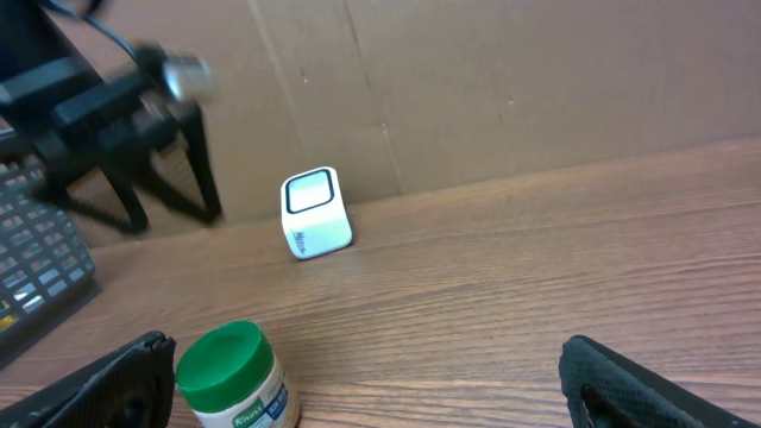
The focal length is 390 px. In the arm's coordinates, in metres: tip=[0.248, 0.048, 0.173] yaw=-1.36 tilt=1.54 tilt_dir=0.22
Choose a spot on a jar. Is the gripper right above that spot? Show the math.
Jar: pixel (239, 394)
Going straight down, the gripper lands: below the picture
Offset right in the picture: about -0.131 m
Offset up in the picture: about 0.107 m
Picture right, in the arm's axes = (cos(yaw), sin(yaw)) = (cos(-1.36), sin(-1.36)) = (0.209, -0.978)
Picture up, in the arm's axes = (-sin(yaw), cos(yaw)) = (0.978, 0.209)
Move = offset right * picture right + offset up * picture up = -0.131 * (0.209, -0.978) + 0.107 * (0.978, 0.209) = (0.077, 0.150) m
New position = tip + move = (0.248, 0.048) + (0.077, 0.150) = (0.325, 0.198) m
Length of the move = sqrt(0.077^2 + 0.150^2) = 0.169 m
Lined up (within 0.02 m)? 0.169 >= 0.02, so no
